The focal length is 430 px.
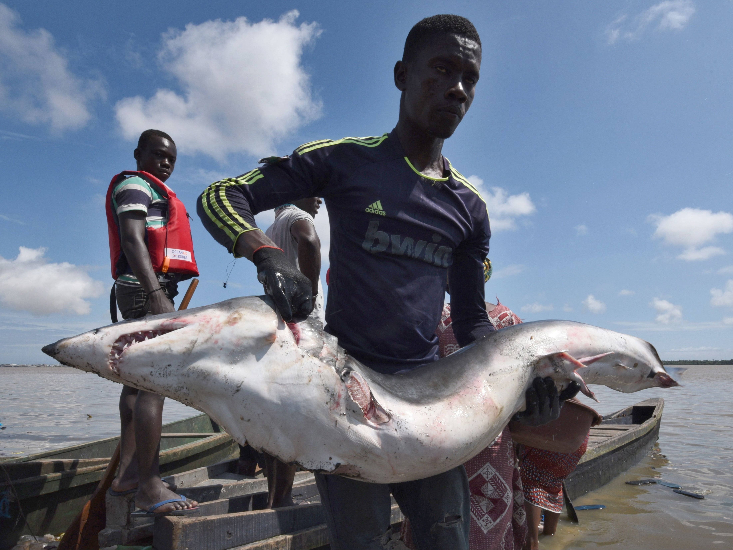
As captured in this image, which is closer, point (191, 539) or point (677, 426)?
point (191, 539)

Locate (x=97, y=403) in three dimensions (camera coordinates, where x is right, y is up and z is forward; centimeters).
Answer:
(-961, -457, 1543)

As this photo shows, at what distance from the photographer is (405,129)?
6.57 ft

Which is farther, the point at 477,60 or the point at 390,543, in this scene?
the point at 477,60

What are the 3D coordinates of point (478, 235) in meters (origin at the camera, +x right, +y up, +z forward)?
(0.55, 0.19, 2.11)

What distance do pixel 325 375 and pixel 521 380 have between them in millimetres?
866

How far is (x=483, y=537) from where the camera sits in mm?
2439

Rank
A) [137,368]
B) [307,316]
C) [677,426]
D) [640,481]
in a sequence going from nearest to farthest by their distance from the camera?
[137,368] < [307,316] < [640,481] < [677,426]

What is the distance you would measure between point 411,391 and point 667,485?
6.23 m

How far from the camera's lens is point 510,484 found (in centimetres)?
259

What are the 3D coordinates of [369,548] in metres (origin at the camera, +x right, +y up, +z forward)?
(0.01, -0.97, 1.54)

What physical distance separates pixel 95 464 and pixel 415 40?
4684 mm

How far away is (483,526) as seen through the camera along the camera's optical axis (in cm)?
246

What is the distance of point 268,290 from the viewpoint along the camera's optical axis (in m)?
1.32

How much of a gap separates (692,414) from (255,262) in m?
15.7

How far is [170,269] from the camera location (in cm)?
306

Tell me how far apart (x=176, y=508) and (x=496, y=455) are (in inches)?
73.7

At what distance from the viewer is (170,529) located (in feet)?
6.71

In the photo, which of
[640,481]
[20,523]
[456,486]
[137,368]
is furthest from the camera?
[640,481]

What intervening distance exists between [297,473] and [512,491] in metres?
2.40

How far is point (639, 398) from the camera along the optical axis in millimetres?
17891

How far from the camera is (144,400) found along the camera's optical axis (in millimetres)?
2547
